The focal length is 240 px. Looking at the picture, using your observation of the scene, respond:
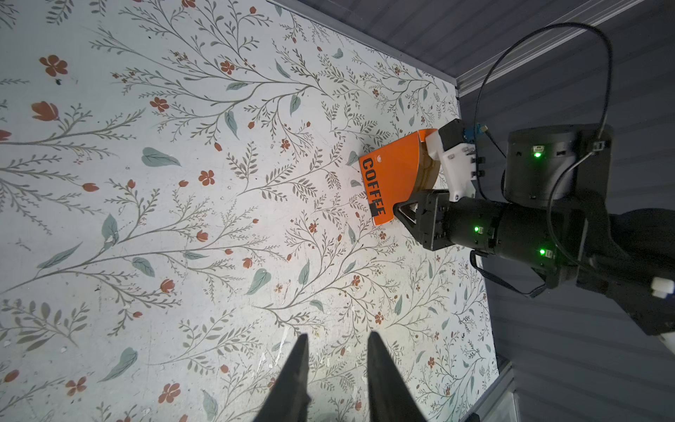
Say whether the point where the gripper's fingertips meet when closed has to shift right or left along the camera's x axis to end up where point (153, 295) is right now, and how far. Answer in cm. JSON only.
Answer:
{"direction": "left", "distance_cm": 17.6}

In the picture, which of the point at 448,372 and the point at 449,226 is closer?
the point at 449,226

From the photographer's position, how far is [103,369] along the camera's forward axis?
20.2cm

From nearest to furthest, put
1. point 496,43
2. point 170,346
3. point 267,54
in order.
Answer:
point 170,346, point 267,54, point 496,43

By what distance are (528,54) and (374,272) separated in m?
0.618

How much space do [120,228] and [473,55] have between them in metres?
0.756

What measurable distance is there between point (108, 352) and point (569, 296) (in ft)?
2.611

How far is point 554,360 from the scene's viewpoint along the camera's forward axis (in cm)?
56.4

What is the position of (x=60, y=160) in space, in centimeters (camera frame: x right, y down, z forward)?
(-23.6, -4.0, 20.1)

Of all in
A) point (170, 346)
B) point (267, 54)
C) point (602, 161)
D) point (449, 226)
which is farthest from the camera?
point (267, 54)

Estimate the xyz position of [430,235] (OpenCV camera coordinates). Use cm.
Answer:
(11.0, 2.7, 28.3)

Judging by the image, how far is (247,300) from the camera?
0.275 m

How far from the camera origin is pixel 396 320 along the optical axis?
0.408m

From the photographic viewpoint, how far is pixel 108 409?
201 mm

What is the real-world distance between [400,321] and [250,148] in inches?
14.02

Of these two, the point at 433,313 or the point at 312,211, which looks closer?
the point at 312,211

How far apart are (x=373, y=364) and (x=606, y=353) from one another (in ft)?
2.381

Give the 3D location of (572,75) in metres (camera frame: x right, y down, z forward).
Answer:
(0.507, -0.274, 0.510)

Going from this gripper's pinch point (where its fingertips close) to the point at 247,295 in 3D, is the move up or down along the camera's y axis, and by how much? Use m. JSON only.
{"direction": "down", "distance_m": 0.041}

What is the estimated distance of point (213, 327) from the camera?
25.2cm

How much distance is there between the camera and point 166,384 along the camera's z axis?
22.5cm

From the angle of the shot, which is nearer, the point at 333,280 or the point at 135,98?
the point at 135,98

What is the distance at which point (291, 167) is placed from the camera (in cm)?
32.6

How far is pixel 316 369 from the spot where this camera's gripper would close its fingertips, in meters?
0.265

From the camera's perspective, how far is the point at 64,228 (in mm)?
198

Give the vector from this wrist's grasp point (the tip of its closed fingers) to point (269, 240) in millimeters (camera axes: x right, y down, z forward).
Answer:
(-85, -17, 203)

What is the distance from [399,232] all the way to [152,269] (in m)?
0.363
